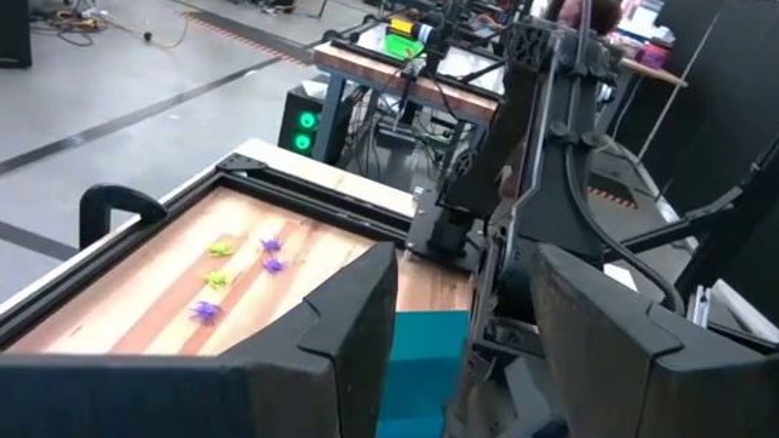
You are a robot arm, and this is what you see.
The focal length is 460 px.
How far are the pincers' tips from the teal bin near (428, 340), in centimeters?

44.4

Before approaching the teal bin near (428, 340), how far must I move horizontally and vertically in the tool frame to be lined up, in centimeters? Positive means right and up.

-0.9, -28.8

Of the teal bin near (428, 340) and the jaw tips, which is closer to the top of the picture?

the jaw tips

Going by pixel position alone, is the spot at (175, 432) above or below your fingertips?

below

